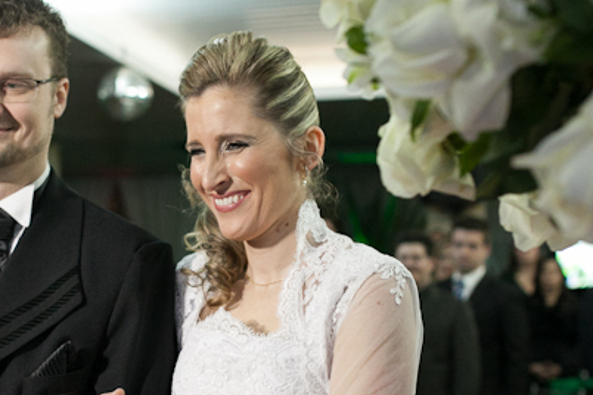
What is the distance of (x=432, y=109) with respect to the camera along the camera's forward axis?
721 mm

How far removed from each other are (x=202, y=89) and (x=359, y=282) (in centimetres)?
39

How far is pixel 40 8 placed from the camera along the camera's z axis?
152 cm

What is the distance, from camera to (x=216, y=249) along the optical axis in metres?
1.66

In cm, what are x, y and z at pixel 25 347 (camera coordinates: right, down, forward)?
(-40, 22, 141)

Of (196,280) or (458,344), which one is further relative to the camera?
(458,344)

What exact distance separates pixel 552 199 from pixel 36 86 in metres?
1.05

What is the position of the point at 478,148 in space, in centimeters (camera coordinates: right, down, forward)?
(13, -3, 72)

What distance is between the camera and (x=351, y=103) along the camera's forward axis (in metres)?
10.1

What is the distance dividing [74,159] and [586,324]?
8.36 metres

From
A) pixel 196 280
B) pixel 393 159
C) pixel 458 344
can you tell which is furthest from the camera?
pixel 458 344

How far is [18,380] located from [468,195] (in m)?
0.85

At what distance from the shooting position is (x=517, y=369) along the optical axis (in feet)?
18.8

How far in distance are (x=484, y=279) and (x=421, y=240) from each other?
29.8 inches

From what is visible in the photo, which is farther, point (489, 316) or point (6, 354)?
point (489, 316)

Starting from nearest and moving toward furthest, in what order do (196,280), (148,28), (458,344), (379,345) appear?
(379,345), (196,280), (458,344), (148,28)

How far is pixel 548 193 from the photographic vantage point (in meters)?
0.62

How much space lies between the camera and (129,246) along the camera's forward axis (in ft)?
5.01

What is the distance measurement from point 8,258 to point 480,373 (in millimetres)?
4435

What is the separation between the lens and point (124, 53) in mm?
7936

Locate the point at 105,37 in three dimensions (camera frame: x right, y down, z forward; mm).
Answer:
(-1497, -1255, 7622)

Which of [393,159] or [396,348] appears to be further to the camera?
[396,348]

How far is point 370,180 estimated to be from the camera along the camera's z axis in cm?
1275
